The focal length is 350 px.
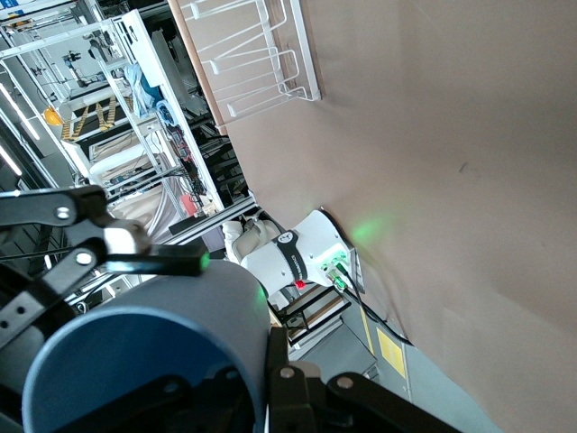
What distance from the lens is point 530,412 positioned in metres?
0.554

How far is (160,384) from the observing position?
0.109 meters

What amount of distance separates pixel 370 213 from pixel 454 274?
20.9 cm

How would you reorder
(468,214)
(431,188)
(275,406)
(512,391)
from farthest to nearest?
(512,391)
(431,188)
(468,214)
(275,406)

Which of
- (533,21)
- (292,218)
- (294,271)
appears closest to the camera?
(533,21)

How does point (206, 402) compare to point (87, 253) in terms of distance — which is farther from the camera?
point (87, 253)

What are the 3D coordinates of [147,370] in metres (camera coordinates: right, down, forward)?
(-0.073, 0.078, 0.177)

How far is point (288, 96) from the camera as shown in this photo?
744mm

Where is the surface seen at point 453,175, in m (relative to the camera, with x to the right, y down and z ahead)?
(0.212, -0.055, 0.454)

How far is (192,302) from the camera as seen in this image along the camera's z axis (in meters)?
0.127

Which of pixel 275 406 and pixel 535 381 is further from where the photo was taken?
pixel 535 381

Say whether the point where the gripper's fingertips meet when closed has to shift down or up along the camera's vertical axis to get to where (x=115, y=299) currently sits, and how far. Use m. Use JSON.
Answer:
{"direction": "up", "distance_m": 0.030}

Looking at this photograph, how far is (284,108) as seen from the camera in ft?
2.735

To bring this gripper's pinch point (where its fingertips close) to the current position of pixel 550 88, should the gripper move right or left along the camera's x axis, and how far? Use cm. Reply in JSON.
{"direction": "right", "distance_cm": 23.7}

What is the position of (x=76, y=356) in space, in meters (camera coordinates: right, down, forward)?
(-0.086, 0.056, 0.139)

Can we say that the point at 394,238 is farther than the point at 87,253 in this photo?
Yes

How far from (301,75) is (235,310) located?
0.615m

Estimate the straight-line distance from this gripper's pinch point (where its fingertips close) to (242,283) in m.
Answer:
0.031

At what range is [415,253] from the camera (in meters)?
0.632

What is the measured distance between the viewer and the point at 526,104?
32.6 centimetres

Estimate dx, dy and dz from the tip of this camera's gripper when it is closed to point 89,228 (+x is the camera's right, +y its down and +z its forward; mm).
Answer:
(-104, -54, 35)

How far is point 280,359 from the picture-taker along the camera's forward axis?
129mm

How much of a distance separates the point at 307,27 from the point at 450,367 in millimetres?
716

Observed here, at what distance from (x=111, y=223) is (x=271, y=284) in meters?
0.672

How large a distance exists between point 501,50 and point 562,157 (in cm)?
11.4

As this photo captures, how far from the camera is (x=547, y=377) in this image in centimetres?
47.9

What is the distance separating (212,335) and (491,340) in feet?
1.901
